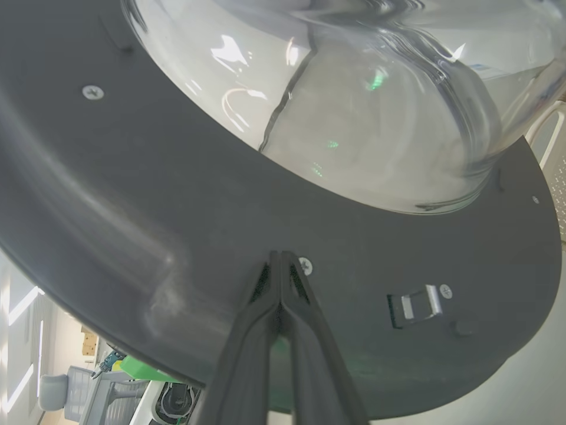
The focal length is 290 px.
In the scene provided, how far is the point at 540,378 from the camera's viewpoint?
16.84 inches

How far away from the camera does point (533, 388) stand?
433 millimetres

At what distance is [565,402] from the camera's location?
0.393 meters

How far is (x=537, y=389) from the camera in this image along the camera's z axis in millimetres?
427

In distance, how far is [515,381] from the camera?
45.6cm

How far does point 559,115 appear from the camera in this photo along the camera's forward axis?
36.1cm

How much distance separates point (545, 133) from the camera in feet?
1.195

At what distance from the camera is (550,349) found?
0.426 m
